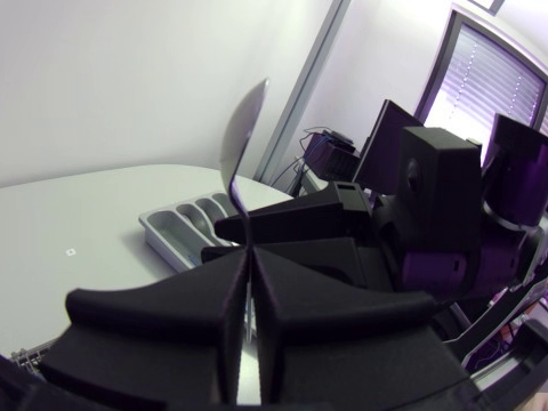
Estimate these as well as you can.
Prompt: depth of the spot at column 329, row 147
A: 431.6 centimeters B: 240.1 centimeters C: 74.3 centimeters D: 133.6 centimeters
Response: D: 133.6 centimeters

Prompt: Guess how far the spot at column 336, row 24 is from the lens.
A: 36.8 centimeters B: 18.3 centimeters C: 9.1 centimeters D: 74.1 centimeters
Response: D: 74.1 centimeters

Prompt: Depth estimate for the spot at column 136, row 220, please.
A: 31.3 centimeters B: 53.2 centimeters C: 18.4 centimeters D: 90.4 centimeters
Response: B: 53.2 centimeters

Prompt: Give me the depth of the spot at column 401, row 198.
A: 4.0 centimeters B: 13.4 centimeters C: 24.5 centimeters D: 7.4 centimeters
Response: B: 13.4 centimeters

